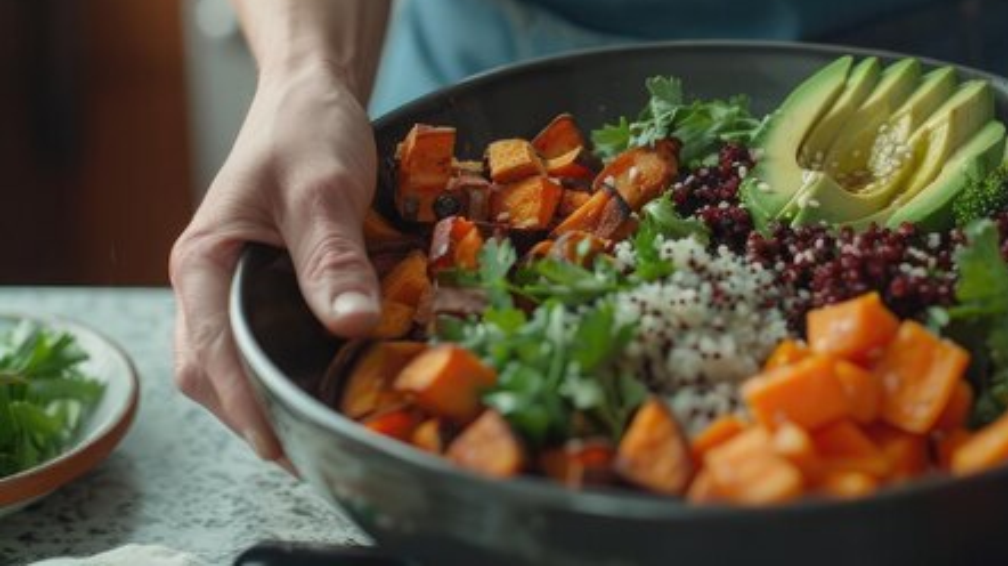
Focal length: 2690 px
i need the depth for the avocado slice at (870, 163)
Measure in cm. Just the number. 97.4
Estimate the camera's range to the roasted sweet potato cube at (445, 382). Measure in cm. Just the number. 81.1
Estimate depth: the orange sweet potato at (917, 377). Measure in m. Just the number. 0.807
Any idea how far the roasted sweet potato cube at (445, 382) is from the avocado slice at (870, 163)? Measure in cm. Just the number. 22.3
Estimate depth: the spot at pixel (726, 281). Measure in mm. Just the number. 855
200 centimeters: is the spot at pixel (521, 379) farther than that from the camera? no
